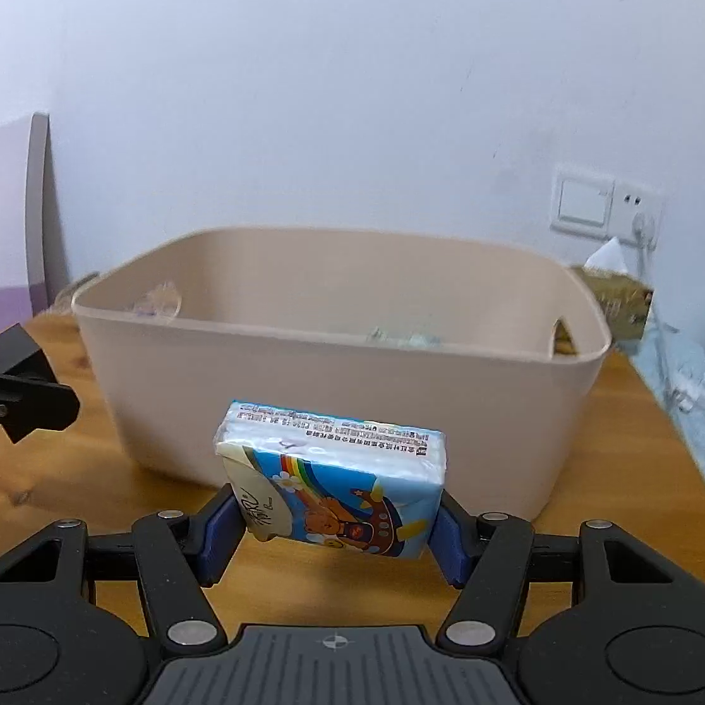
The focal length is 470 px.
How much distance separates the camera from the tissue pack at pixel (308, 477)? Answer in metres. Around 0.116 metres.
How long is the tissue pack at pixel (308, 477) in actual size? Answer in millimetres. Around 56 millimetres long.
